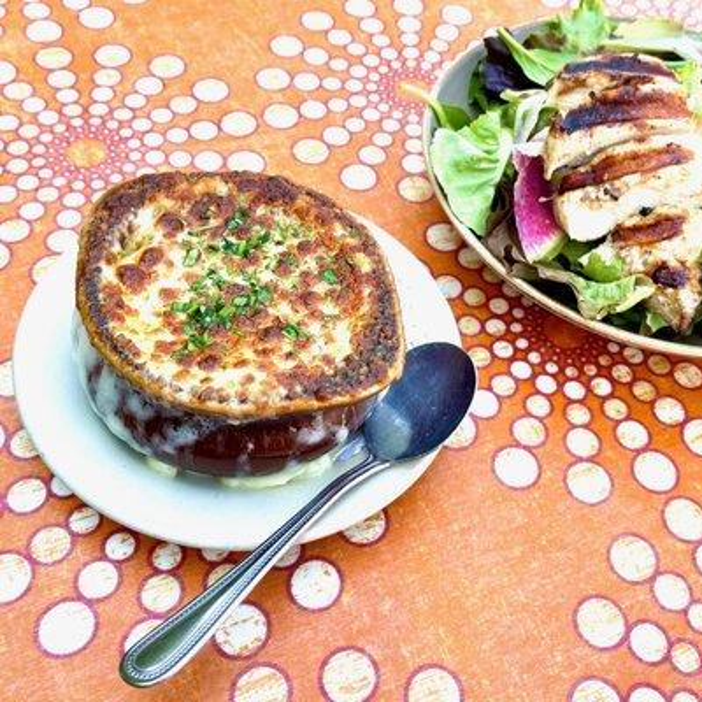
Q1. To pick up the brown ceramic bowl at (230, 320), how wide is it across? Give it in mm. Digits only.
A1. 125

Q2. depth from camera for the white saucer plate
Give it in mm. Digits only.
A2. 558

Q3. Tell me the width of the white saucer plate in the real world. Give it in mm. Digits only.
A3. 153

Q4. How far do you reckon the white saucer plate at (188, 494) is from the brown ceramic bowl at (230, 320)? Give it in mm. Digits only.
A4. 67

Q5. Actual length of the metal spoon, please. Give it in mm. Digits only.
A5. 182

Q6. Tell me how far into the scene the grilled chicken breast at (632, 174) sits, measured from the camera. Give it in mm. Digits only.
A6. 643

